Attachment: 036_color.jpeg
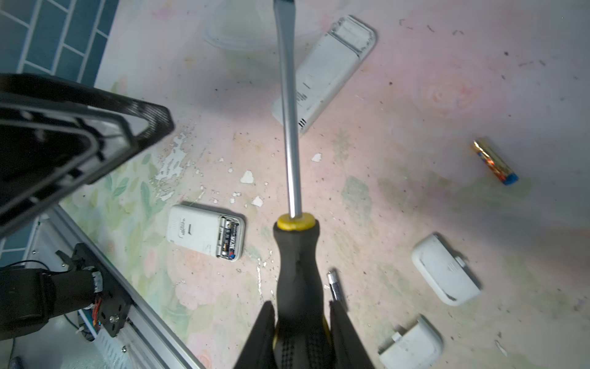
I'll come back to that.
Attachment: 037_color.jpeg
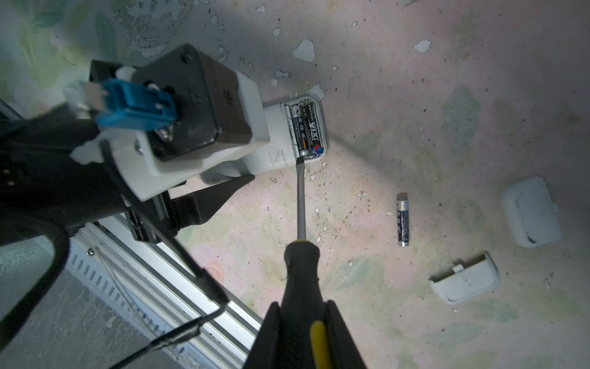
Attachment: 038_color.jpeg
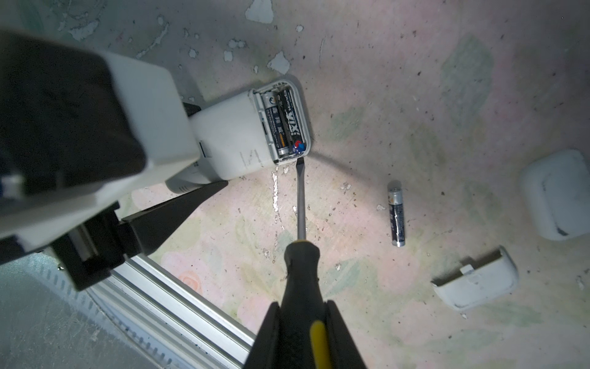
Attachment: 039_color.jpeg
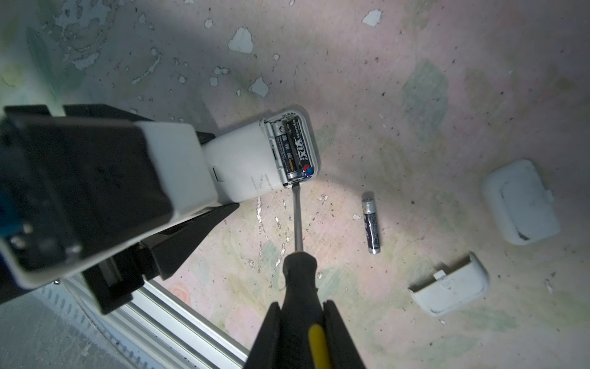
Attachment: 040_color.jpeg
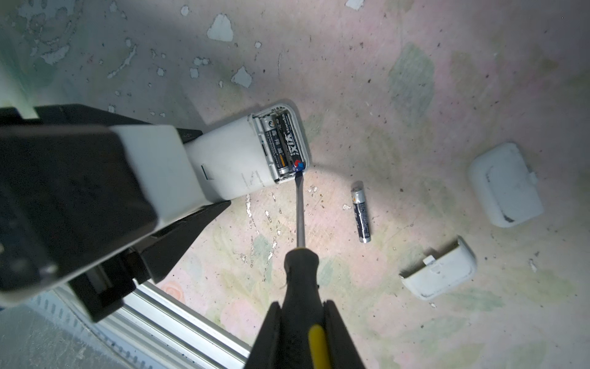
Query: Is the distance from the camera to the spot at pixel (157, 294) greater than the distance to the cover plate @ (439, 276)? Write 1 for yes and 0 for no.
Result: 1
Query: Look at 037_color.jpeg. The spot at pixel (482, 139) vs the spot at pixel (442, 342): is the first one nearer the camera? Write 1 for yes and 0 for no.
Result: 1
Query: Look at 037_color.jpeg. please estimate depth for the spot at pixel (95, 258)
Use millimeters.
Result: 277 millimeters
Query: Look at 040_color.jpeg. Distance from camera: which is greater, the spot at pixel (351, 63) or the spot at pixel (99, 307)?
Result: the spot at pixel (351, 63)
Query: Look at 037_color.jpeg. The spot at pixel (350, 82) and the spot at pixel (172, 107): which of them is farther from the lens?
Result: the spot at pixel (350, 82)
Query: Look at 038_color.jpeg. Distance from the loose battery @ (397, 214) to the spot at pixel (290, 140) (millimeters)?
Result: 96 millimeters
